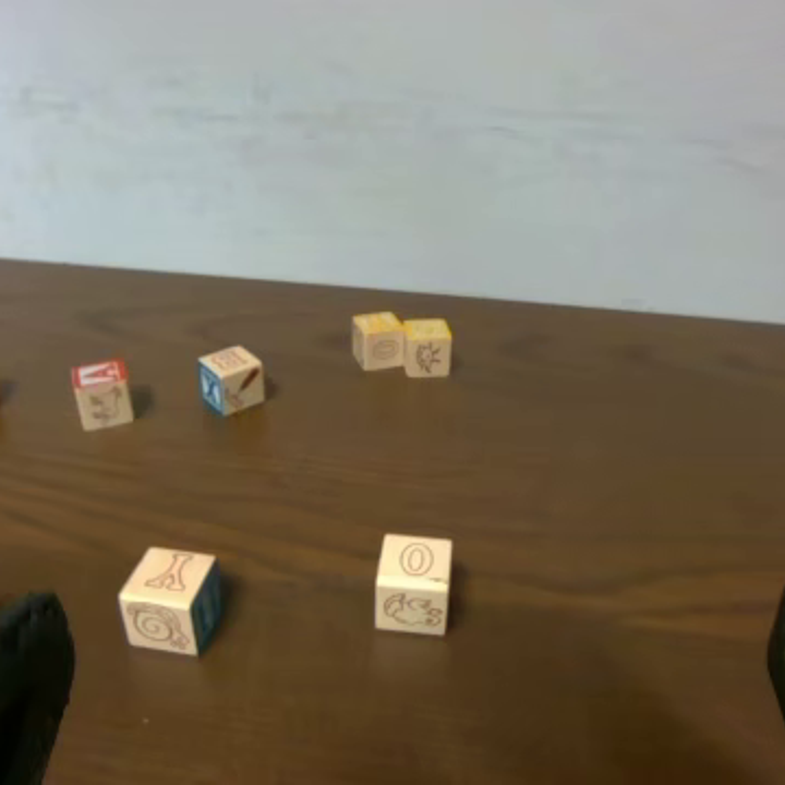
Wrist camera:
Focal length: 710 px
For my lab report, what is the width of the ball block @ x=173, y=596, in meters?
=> Approximately 0.041 meters.
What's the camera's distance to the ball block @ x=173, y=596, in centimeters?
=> Approximately 27.7 centimeters.
